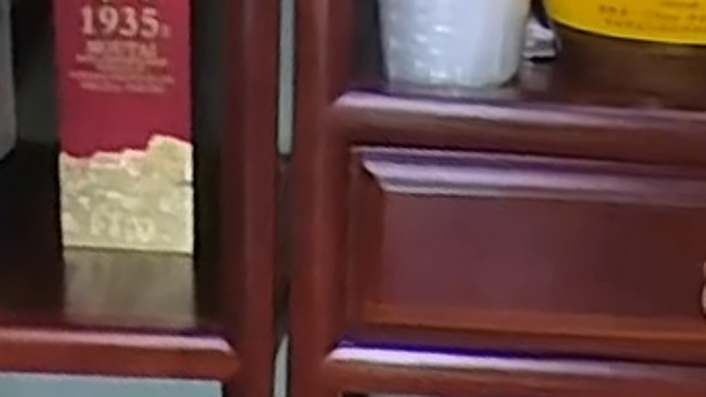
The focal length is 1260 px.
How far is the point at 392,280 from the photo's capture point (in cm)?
73.0

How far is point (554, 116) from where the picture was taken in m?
0.69

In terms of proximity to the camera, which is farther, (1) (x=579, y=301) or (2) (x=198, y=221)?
(2) (x=198, y=221)

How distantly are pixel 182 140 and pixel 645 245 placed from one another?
320mm

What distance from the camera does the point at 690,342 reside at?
0.72m

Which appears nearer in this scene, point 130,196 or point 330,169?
point 330,169

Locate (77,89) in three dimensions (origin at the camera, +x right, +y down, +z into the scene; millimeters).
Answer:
(-180, -72, 842)

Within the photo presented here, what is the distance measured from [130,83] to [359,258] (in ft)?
0.70

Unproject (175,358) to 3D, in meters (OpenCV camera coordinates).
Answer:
(-0.103, 0.093, 0.757)

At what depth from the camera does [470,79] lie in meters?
0.71

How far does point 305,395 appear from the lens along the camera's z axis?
77.0cm

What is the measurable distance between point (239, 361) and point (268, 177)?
0.11 m

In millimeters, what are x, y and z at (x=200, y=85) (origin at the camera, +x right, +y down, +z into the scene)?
(-98, -73, 822)

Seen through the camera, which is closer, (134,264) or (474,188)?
(474,188)

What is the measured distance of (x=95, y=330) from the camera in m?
0.75

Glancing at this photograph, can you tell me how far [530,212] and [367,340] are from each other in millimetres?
123

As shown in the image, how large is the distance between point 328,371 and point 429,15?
0.22 metres

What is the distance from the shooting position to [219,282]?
786mm

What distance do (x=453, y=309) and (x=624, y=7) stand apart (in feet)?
0.65

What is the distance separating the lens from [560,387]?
0.75m

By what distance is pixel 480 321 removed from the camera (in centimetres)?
73.1
